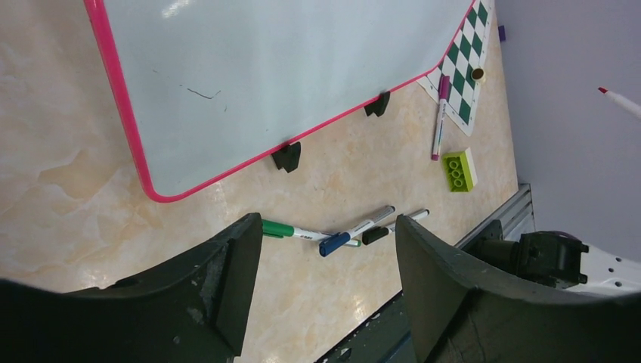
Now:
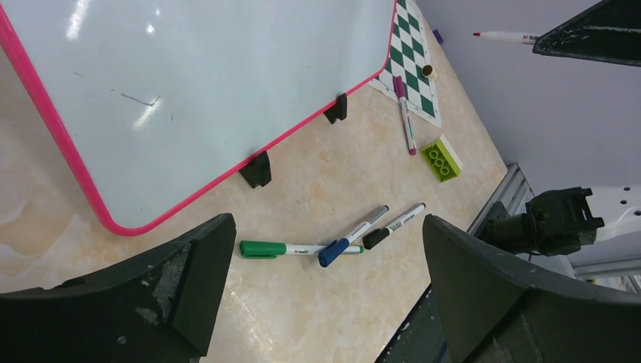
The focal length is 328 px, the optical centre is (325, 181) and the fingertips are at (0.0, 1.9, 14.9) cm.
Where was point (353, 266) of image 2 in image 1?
[347, 256]
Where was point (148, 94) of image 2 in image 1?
[210, 89]
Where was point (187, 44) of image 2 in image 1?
[258, 47]
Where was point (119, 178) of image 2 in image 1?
[167, 157]
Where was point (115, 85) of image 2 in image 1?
[184, 81]
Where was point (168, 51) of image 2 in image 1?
[239, 53]
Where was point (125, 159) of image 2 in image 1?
[176, 142]
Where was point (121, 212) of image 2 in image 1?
[161, 183]
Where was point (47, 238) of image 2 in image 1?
[94, 186]
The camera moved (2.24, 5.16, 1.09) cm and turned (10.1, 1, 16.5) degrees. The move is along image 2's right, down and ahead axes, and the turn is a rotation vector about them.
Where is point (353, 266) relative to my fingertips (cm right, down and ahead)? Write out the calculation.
Same point in image 1: (347, 256)
Lens distortion: small
Without the rotation = (347, 256) rotated by (-10.1, -1, -16.5) degrees = (372, 310)
Parallax in y = 310 - 266 = 44 px
Pixels from centre = 310 - 181 = 129 px
Depth = (focal length * move down - pixels from centre * move ahead) / parallax = (328 * 5.16 - 129 * 1.09) / 44 = (1692.48 - 140.61) / 44 = 1551.87 / 44 = 35.3 cm
Right of the camera = (x - centre x) * depth / focal length = (353 - 325) * 35.3 / 328 = 3.0 cm
Down from the camera = (y - centre y) * depth / focal length = (266 - 181) * 35.3 / 328 = 9.1 cm
From the fingertips = (right, down, depth) - fingertips = (3.0, 9.1, 35.3) - (0.0, 1.9, 14.9) = (3.0, 7.2, 20.4) cm
Between the fingers? no
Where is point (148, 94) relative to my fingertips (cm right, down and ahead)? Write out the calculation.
Same point in image 1: (210, 89)
Lens distortion: small
Without the rotation = (210, 89) rotated by (-10.1, -1, -16.5) degrees = (194, 184)
Parallax in y = 184 - 94 = 90 px
Pixels from centre = 184 - 181 = 3 px
Depth = (focal length * move down - pixels from centre * move ahead) / parallax = (328 * 5.16 - 3 * 1.09) / 90 = (1692.48 - 3.27) / 90 = 1689.21 / 90 = 18.8 cm
Right of the camera: about -10.3 cm
Down from the camera: about -5.0 cm
From the fingertips = (right, down, depth) - fingertips = (-10.3, -5.0, 18.8) - (0.0, 1.9, 14.9) = (-10.3, -6.9, 3.9) cm
Between the fingers? no
